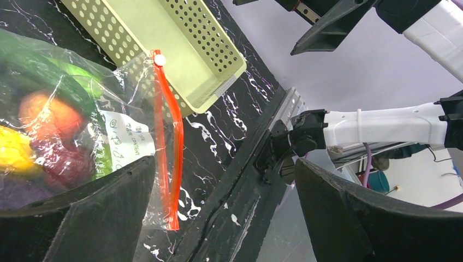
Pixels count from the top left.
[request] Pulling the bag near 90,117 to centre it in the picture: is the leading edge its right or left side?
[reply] right
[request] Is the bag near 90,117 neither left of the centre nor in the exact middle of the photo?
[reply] no
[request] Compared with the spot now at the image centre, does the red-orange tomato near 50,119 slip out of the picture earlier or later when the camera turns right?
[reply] earlier
